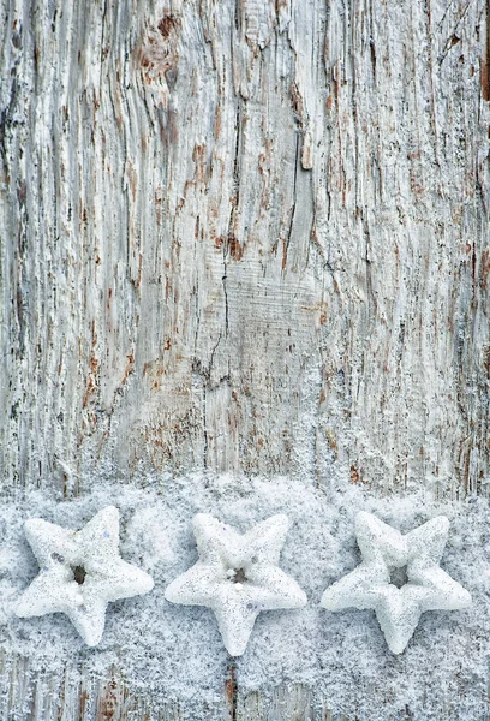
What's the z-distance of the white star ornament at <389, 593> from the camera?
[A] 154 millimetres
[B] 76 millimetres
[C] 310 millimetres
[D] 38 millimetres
C
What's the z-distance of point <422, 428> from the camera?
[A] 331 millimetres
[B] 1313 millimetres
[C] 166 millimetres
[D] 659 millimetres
A
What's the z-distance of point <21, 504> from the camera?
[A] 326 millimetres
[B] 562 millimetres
A
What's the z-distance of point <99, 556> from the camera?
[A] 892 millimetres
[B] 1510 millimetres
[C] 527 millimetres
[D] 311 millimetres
D
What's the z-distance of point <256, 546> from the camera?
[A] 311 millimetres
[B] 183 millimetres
A
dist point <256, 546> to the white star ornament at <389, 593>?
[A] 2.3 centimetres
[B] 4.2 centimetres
B
